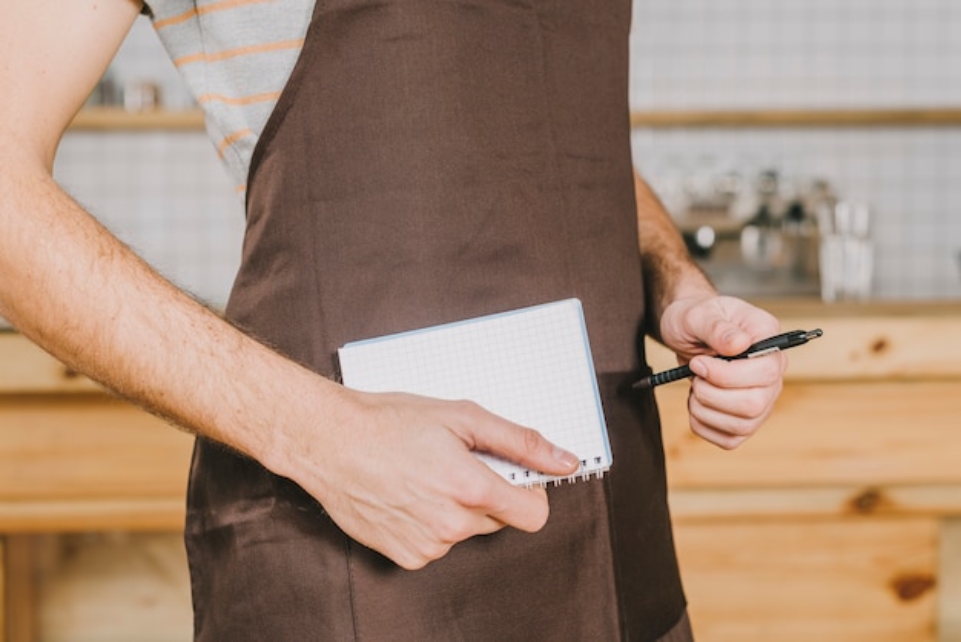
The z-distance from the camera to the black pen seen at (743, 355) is 0.978 metres.
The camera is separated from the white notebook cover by 0.922 metres.
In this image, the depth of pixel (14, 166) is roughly 0.868 metres.
